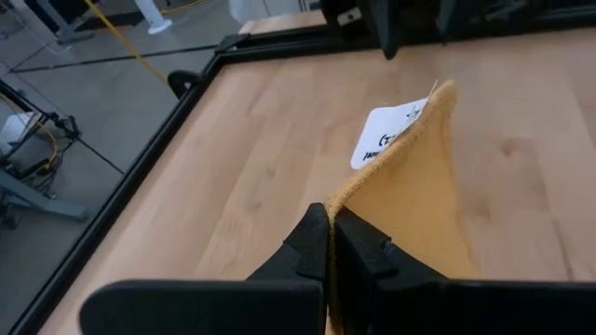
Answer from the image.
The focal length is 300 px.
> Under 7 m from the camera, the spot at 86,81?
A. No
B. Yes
B
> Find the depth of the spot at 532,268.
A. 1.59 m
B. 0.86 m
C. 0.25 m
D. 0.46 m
C
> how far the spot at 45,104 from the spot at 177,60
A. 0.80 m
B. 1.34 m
B
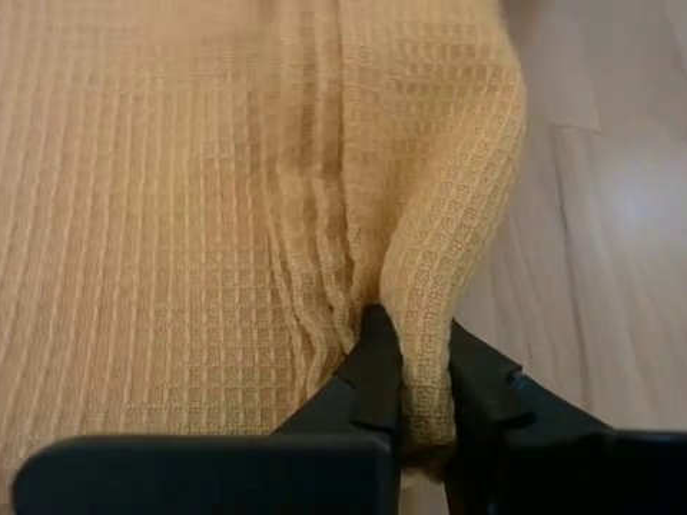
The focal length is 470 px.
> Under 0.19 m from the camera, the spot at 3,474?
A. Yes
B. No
A
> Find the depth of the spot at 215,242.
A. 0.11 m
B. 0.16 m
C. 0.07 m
A
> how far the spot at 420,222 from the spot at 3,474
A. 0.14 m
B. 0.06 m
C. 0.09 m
C
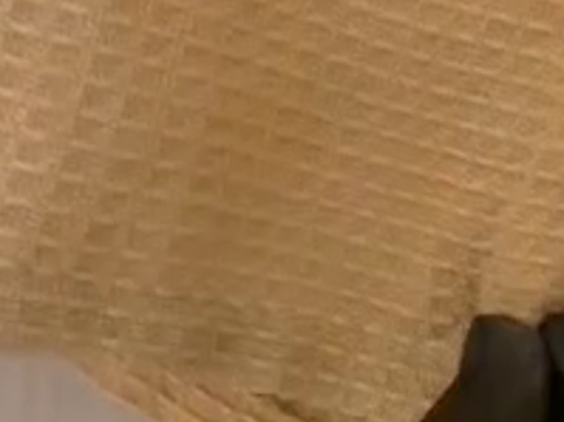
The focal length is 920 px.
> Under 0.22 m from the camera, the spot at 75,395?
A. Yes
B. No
A
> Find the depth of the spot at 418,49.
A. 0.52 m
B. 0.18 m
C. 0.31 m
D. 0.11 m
D
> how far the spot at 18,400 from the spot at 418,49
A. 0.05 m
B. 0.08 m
B
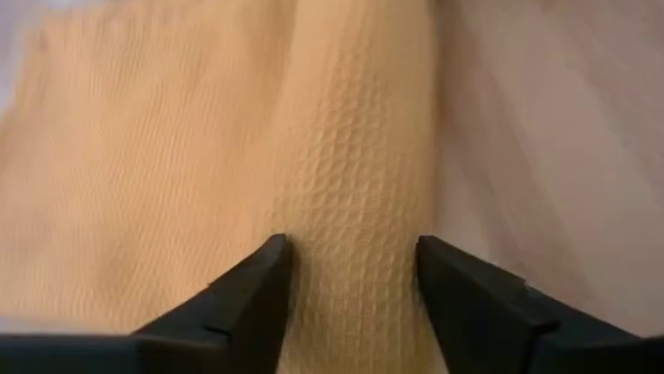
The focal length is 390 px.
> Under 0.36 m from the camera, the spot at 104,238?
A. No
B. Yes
B
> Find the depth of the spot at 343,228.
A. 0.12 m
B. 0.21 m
A
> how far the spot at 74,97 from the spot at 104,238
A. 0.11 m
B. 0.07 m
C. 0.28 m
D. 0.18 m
A
